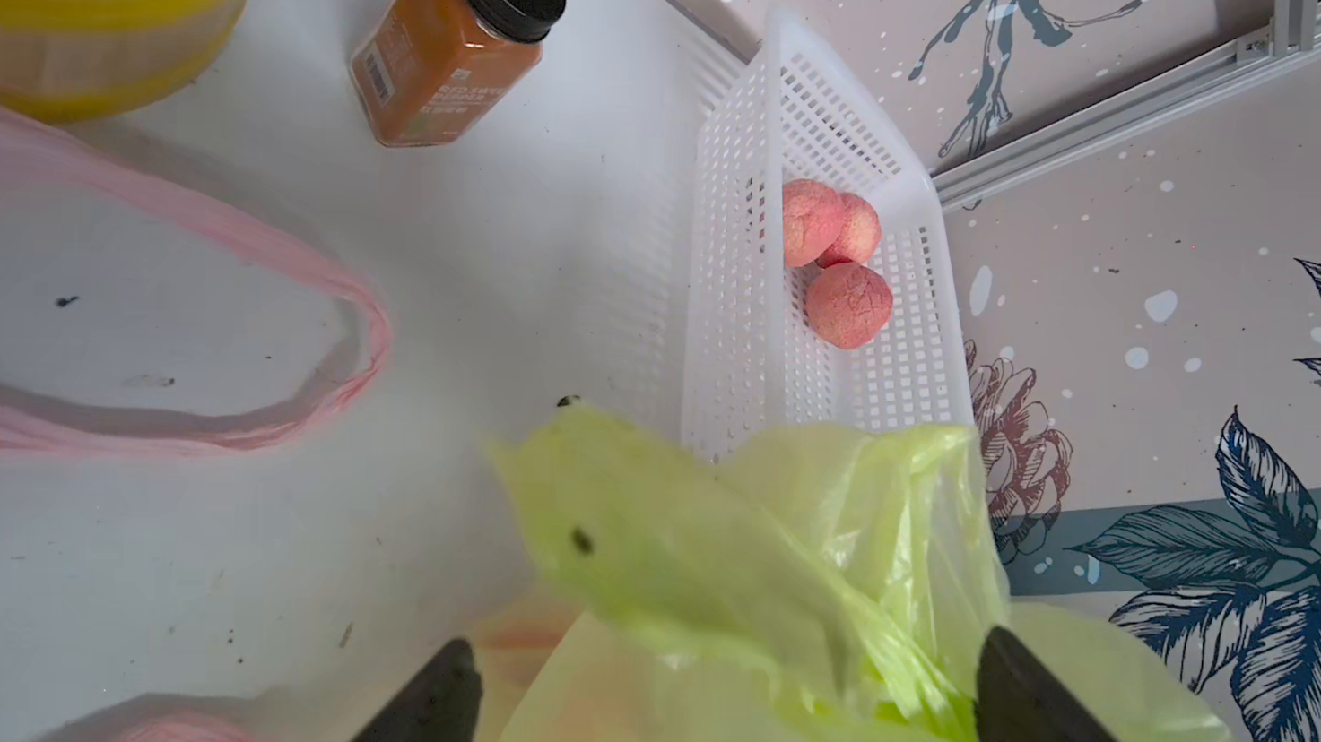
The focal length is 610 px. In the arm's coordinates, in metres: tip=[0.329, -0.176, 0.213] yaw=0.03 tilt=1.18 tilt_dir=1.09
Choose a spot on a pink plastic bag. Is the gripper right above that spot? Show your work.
Pink plastic bag: pixel (211, 732)
Going straight down, the gripper lands at: (287, 655)
Error right in the image ~ -0.016 m
Error up in the image ~ -0.020 m
Image right, in the arm's axes = (cos(yaw), sin(yaw)) = (cos(0.03), sin(0.03)) = (1.000, 0.030)
Image up, in the arm's axes = (-sin(yaw), cos(yaw)) = (-0.030, 1.000)
Move = error right * image right + error up * image up = -0.016 * (1.000, 0.030) + (-0.020) * (-0.030, 1.000) = (-0.015, -0.020) m
New position = tip + move = (0.329, -0.176) + (-0.015, -0.020) = (0.314, -0.196) m
Length of the move = sqrt((-0.015)**2 + (-0.020)**2) = 0.025 m
Lined up (within 0.02 m)? 0.025 >= 0.02, so no
